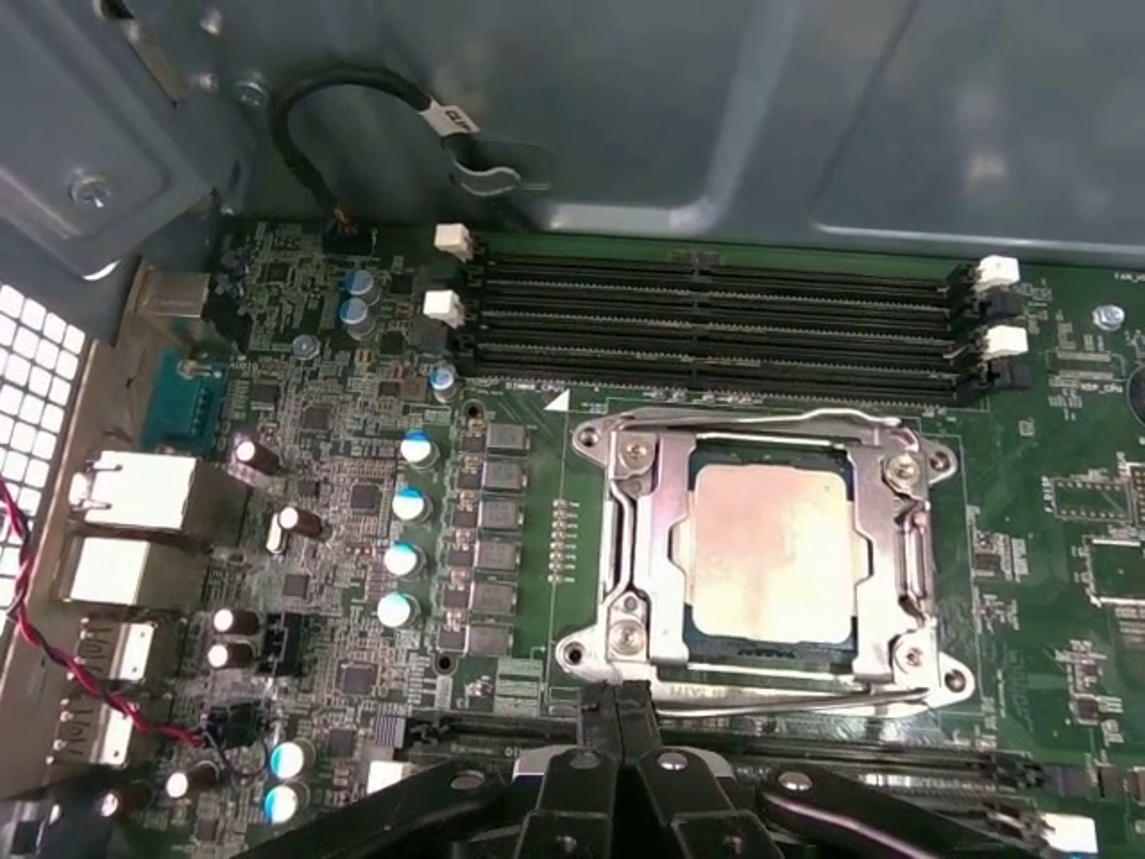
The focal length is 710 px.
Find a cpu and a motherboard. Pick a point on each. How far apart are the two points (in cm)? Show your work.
Cpu: at (770, 548), depth ≈ 17.5 cm
Motherboard: at (303, 589), depth ≈ 18.1 cm
Gap in the image plane ≈ 11.8 cm
Depth gap = 18.1 − 17.5 = 0.6 cm
Distance = √(gap in the image plane² + depth gap²) = √(11.8² + 0.6²) = 11.8 cm
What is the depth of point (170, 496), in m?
0.159
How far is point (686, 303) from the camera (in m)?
0.198
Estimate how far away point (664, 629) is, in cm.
17.2
